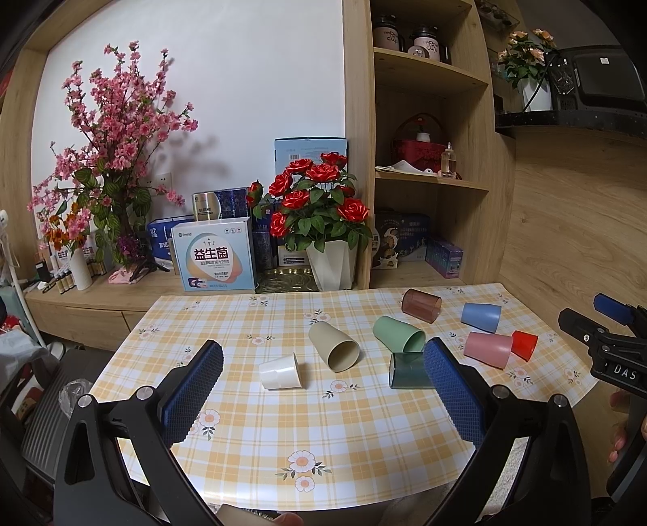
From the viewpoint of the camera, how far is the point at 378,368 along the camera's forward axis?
460 millimetres

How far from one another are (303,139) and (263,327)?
26.42 inches

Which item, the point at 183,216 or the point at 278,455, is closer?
the point at 278,455

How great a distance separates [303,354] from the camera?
1.652ft

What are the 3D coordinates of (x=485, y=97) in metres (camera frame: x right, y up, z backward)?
(0.550, 0.576, -0.548)

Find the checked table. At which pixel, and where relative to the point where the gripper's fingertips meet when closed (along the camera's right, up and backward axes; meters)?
(324, 437), offset (0.004, -0.225, -0.190)

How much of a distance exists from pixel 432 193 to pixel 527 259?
52.4 centimetres

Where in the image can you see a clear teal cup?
(409, 370)

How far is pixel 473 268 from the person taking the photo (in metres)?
0.790

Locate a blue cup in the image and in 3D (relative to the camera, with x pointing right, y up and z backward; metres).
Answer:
(481, 318), at (0.406, -0.125, -0.529)

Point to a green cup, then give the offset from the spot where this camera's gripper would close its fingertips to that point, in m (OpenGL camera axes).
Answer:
[398,334], offset (0.154, -0.096, -0.337)

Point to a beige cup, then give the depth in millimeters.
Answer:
(334, 346), 431 millimeters

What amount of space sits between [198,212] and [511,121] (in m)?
1.119

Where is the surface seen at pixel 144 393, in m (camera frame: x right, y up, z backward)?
(-0.061, -0.043, -0.061)

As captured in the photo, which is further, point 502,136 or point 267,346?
point 502,136

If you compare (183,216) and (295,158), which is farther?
(183,216)

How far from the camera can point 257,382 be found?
0.426 m

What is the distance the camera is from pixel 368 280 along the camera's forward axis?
0.747 meters

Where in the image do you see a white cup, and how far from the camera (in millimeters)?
[280,371], 393 millimeters

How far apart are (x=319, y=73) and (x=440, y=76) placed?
1.606 feet

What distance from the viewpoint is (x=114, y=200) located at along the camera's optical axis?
28.78 inches

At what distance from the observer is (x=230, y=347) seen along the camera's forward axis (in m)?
0.513

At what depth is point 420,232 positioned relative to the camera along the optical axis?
3.283 feet
